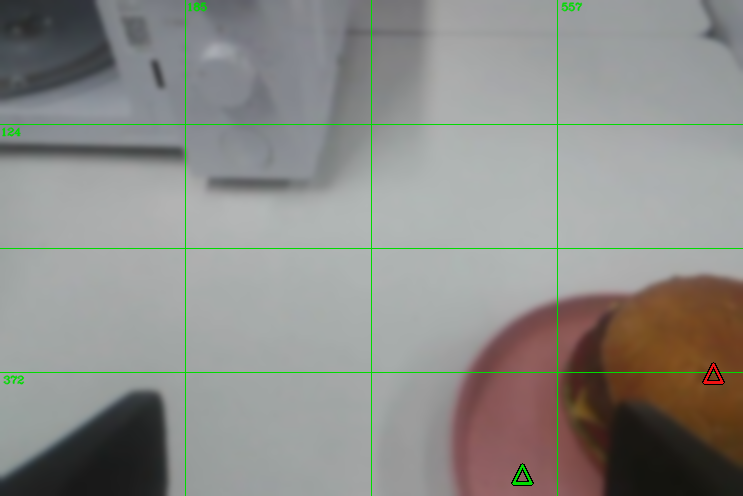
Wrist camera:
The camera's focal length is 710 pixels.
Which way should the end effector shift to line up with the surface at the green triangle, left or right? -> Right, that's it.
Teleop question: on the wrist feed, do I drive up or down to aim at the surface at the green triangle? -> Down.
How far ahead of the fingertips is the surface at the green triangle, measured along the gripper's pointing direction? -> 0.195 m from the fingertips.
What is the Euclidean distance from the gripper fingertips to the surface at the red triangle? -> Around 0.219 m to the surface at the red triangle.
